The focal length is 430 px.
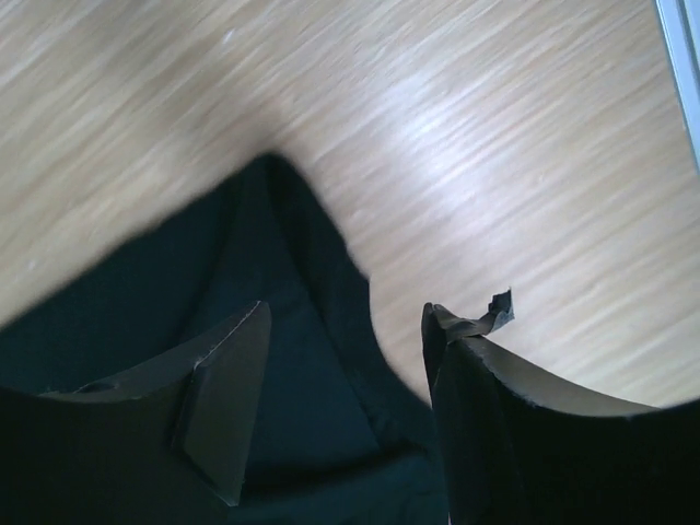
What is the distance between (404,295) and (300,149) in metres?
0.107

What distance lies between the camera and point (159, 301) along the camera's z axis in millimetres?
234

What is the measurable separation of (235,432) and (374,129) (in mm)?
161

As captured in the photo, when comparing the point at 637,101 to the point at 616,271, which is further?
the point at 616,271

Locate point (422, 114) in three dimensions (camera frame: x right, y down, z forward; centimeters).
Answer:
(3.6, -7.6, 21.9)

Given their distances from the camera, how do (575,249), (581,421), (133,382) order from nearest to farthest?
(581,421), (133,382), (575,249)

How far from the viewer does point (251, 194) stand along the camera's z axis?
0.222 metres

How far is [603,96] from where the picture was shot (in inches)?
9.05

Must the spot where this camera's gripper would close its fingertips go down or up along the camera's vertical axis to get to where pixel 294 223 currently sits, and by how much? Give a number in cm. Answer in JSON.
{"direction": "up", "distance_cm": 3.9}

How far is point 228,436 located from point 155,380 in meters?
0.031

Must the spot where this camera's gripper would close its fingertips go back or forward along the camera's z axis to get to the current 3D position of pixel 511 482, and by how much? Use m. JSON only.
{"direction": "back", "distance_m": 0.079}

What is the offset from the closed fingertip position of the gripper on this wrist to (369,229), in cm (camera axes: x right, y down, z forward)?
(1.3, -3.6, 9.1)

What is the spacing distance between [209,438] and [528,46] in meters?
0.225

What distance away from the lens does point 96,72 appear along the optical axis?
19.0 cm

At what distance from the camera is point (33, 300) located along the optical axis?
228 mm

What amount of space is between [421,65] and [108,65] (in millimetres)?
145

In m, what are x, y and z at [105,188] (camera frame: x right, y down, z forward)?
(-0.122, -0.036, 0.210)

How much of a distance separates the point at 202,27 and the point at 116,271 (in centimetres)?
13.0

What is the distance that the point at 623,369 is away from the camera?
1.040ft

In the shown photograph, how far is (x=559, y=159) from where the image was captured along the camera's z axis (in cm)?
24.1

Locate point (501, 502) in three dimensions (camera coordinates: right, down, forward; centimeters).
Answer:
(2.7, 4.3, 7.5)

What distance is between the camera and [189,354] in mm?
96

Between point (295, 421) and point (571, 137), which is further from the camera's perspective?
point (295, 421)

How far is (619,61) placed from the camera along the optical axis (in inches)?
8.81

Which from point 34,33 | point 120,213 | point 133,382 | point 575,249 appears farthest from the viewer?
point 575,249

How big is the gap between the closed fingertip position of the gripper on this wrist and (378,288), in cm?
10.9
